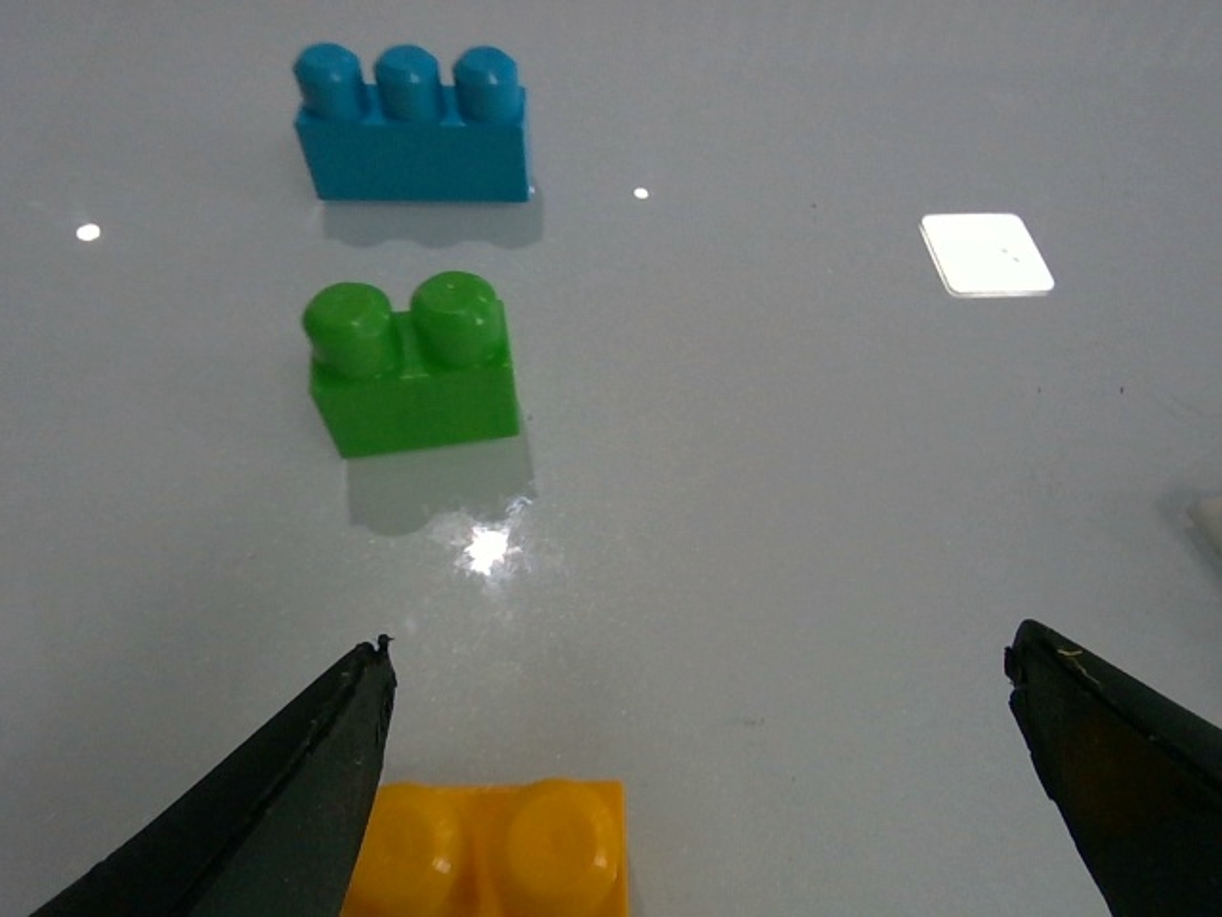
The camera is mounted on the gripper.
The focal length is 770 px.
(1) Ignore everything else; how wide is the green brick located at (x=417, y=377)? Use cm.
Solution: A grasp on the green brick located at (x=417, y=377) requires a jaw opening of about 6.2 centimetres.
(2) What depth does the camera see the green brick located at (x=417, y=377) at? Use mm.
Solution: From the lens, the green brick located at (x=417, y=377) is about 240 millimetres away.
